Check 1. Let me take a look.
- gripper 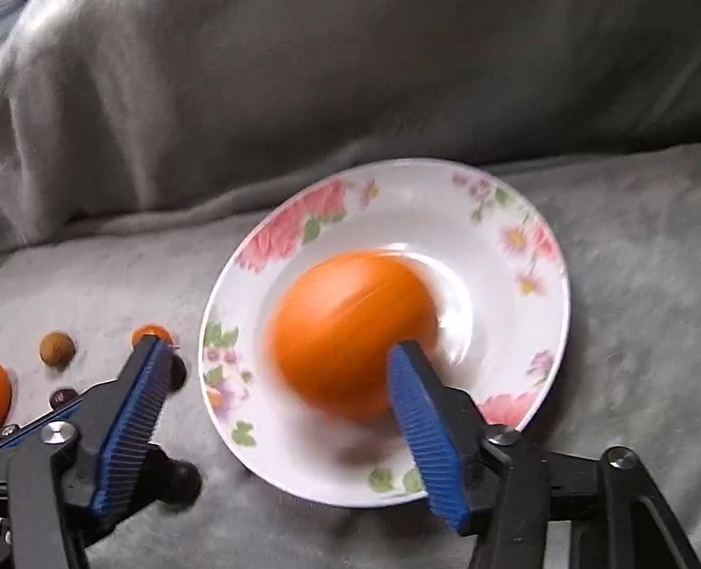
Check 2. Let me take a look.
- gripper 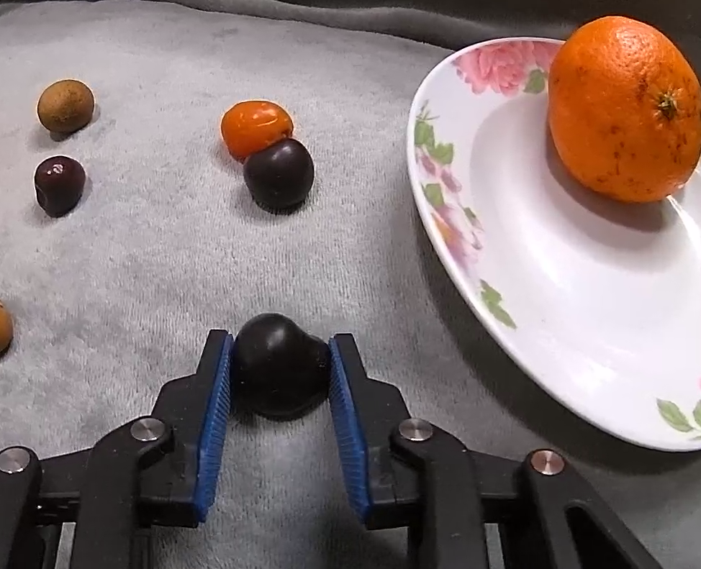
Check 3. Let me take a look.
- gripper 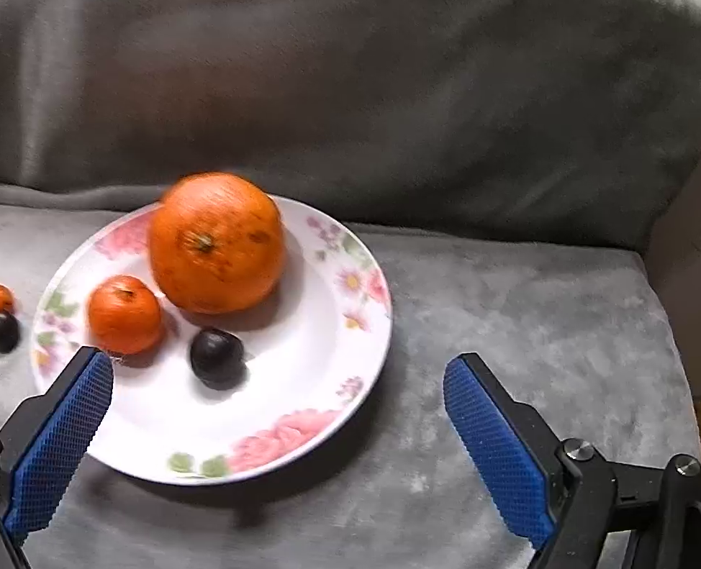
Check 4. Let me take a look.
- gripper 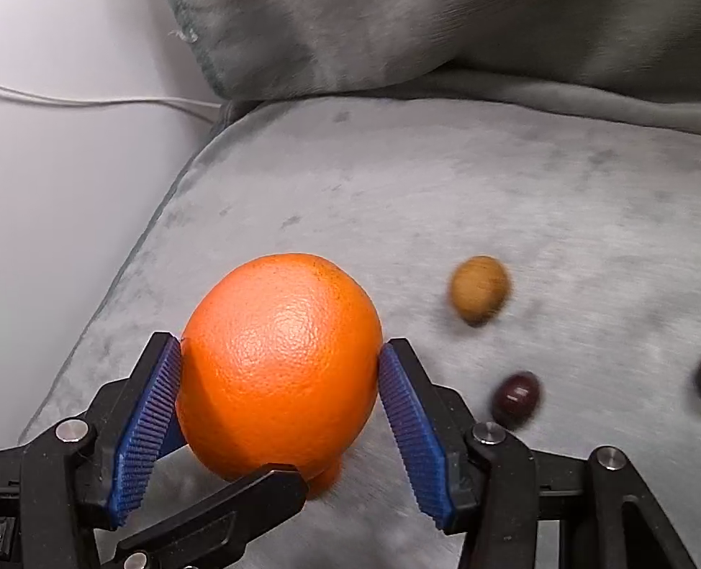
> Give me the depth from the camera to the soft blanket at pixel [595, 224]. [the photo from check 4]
From where the picture was taken, the soft blanket at pixel [595, 224] is about 0.188 m away.
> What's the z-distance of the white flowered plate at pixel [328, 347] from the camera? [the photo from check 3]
The white flowered plate at pixel [328, 347] is at a depth of 0.211 m.
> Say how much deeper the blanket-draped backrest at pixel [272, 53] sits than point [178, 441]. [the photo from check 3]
The depth of the blanket-draped backrest at pixel [272, 53] minus the depth of point [178, 441] comes out to 0.048 m.
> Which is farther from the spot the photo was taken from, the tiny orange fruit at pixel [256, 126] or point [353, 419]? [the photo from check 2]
Between point [353, 419] and the tiny orange fruit at pixel [256, 126], the one that lies farther from the camera is the tiny orange fruit at pixel [256, 126].
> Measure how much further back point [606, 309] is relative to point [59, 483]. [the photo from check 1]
The extra depth of point [606, 309] over point [59, 483] is 0.128 m.
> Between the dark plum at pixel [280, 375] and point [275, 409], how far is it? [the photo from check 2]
Straight-line distance, point [275, 409] to the dark plum at pixel [280, 375]: 0.012 m.
